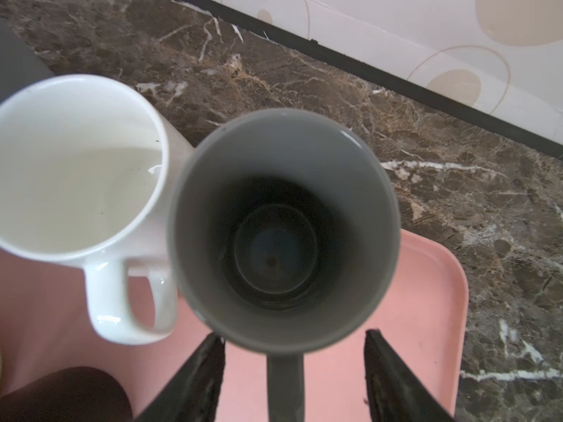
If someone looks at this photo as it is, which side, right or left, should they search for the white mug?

Left.

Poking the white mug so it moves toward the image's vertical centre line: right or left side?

Left.

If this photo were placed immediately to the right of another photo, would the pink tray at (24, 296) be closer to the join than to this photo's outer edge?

Yes.

